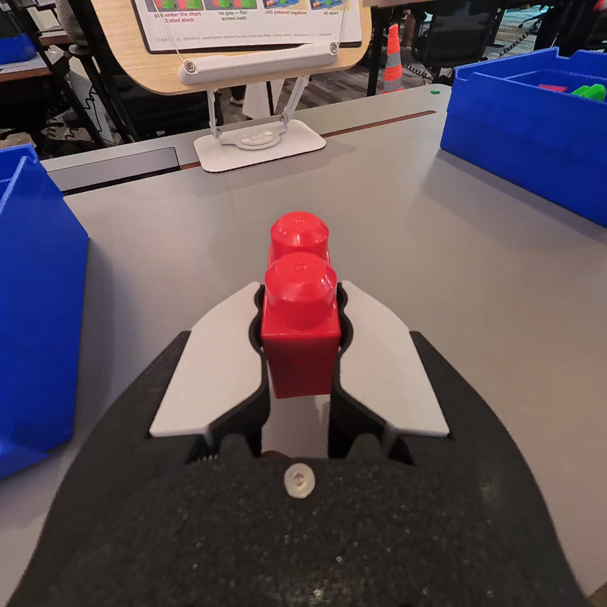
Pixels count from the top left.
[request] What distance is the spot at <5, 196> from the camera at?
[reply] About 7.5 in from the camera.
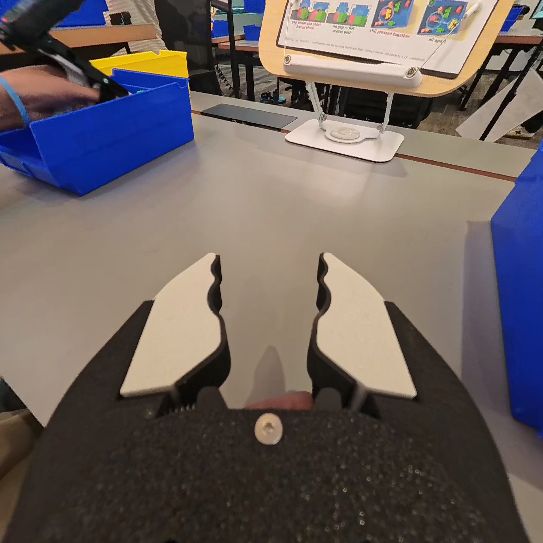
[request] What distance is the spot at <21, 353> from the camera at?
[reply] About 7.6 in from the camera.
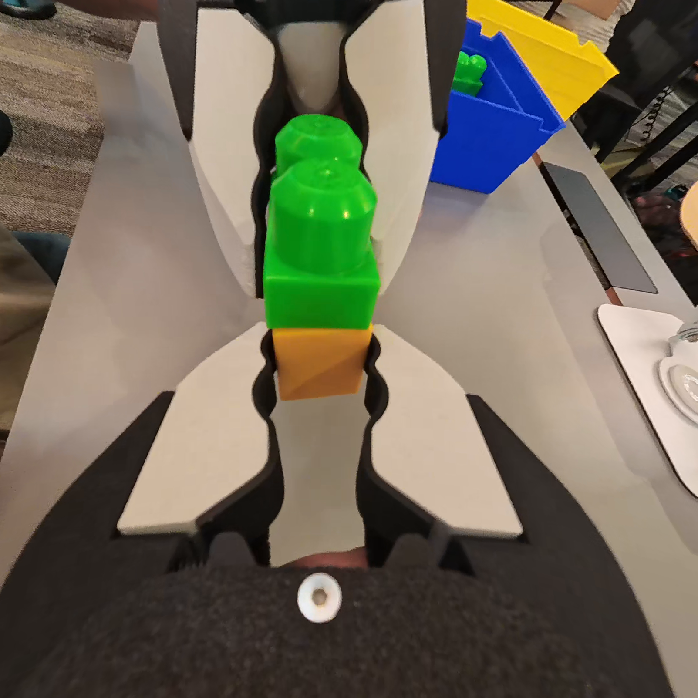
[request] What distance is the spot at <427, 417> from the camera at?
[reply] About 3.4 in from the camera.
